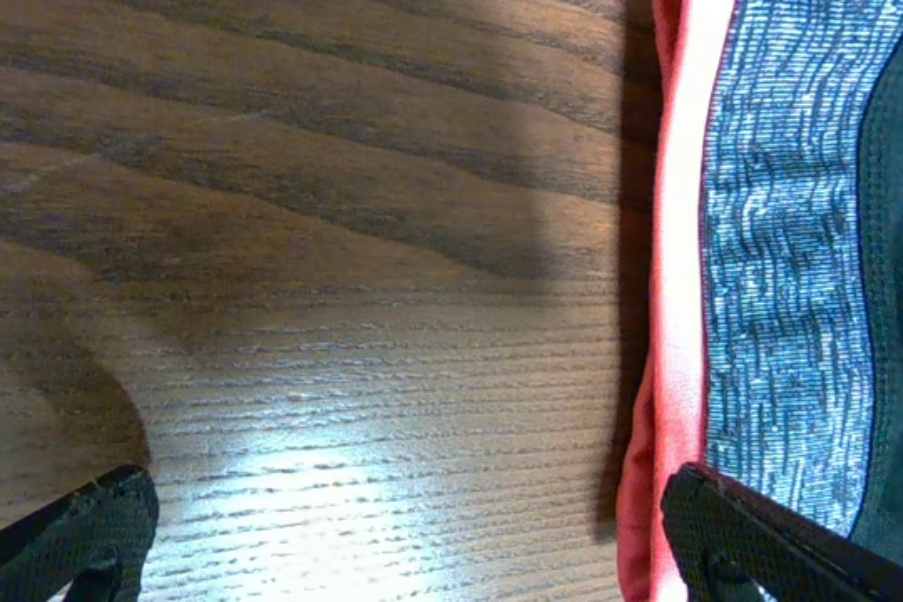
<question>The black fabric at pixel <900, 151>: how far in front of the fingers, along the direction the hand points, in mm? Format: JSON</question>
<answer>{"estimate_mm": 75}</answer>
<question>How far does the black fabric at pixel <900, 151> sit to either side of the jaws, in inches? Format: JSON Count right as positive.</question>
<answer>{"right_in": 5.1}</answer>
